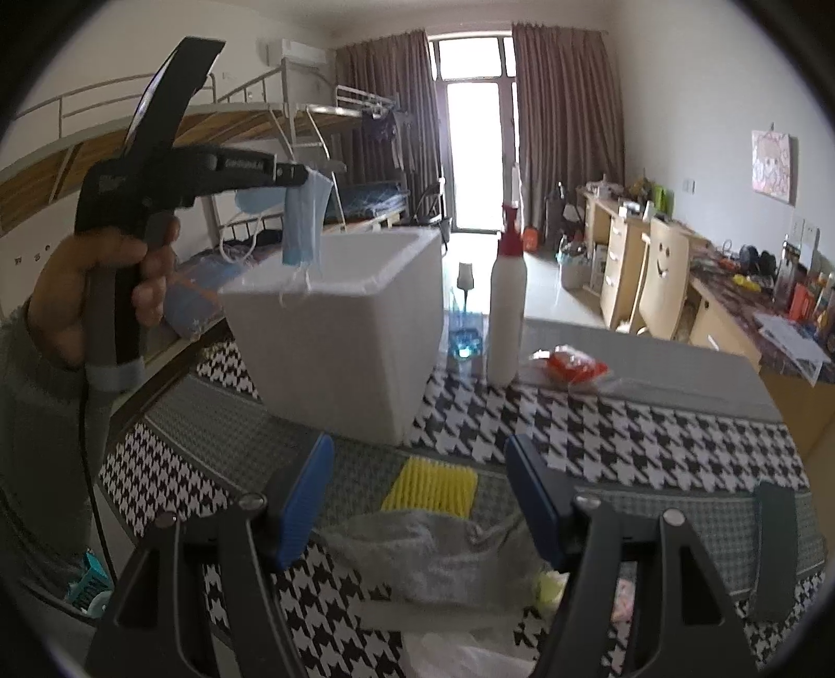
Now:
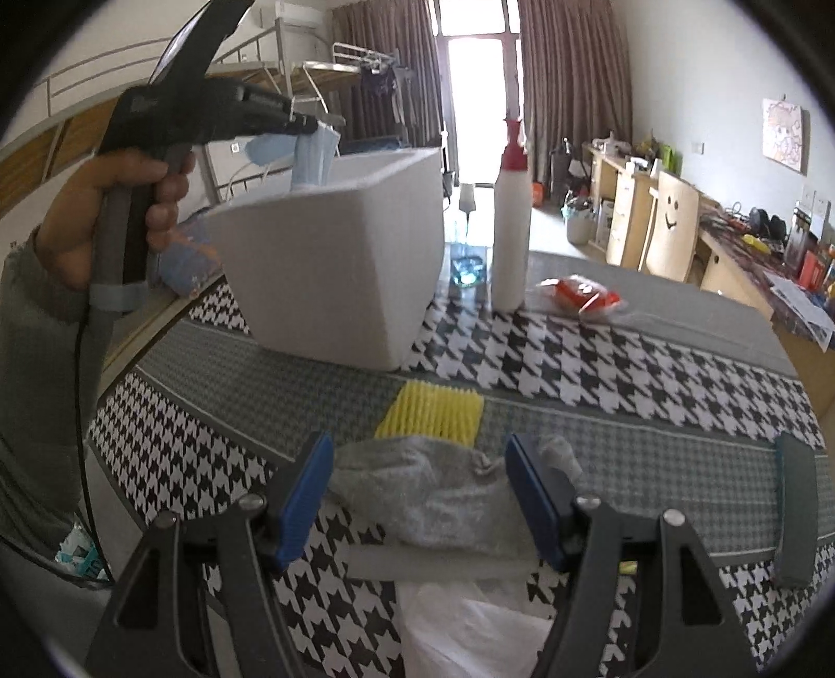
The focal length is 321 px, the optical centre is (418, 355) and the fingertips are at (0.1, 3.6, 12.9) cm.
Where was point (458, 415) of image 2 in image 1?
[455, 490]
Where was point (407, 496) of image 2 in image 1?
[411, 562]
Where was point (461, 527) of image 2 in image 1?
[458, 587]
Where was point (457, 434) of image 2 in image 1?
[454, 507]
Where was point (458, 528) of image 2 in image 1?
[455, 588]
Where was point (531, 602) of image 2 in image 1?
[517, 646]
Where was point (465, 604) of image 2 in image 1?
[461, 649]
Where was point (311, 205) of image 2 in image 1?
[321, 302]
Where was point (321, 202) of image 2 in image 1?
[331, 301]
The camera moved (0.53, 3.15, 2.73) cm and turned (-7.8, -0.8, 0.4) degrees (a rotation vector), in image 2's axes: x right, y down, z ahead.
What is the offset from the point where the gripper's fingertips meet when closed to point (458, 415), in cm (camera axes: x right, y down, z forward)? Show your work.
Same point in image 1: (455, 490)
Lens distortion: too large to triangulate
Depth ≈ 22.1 cm
Right of the camera = (x - centre x) · depth / focal length = (458 - 418) · 22.1 / 321 = 2.8 cm
Down from the camera = (y - centre y) · depth / focal length = (415 - 355) · 22.1 / 321 = 4.1 cm
Offset = (right, down, depth) - fingertips = (2.8, 4.1, 22.1) - (0.1, 3.6, 12.9) = (2.7, 0.5, 9.2) cm
Between the fingers? no
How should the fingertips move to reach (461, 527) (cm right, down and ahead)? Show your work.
Same point in image 1: (458, 587)
Lens distortion: too large to triangulate
Depth ≈ 17.2 cm
Right of the camera ≈ 2.6 cm
Down from the camera ≈ 10.3 cm
Offset = (right, down, depth) - fingertips = (2.6, 10.3, 17.2) - (0.1, 3.6, 12.9) = (2.5, 6.7, 4.3) cm
Between the fingers? no
